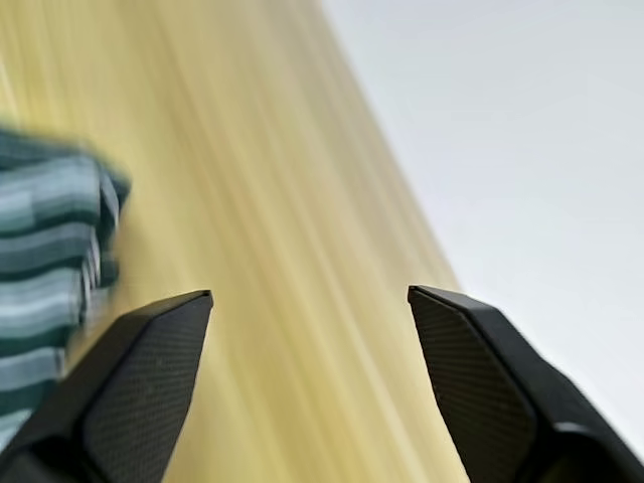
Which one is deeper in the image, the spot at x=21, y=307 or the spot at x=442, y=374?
spot at x=21, y=307
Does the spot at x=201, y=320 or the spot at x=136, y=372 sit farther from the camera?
spot at x=201, y=320
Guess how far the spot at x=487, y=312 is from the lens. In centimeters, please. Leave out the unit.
6.8
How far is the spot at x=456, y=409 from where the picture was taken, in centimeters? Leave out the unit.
7.2
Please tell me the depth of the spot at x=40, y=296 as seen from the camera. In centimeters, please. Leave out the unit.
12.9
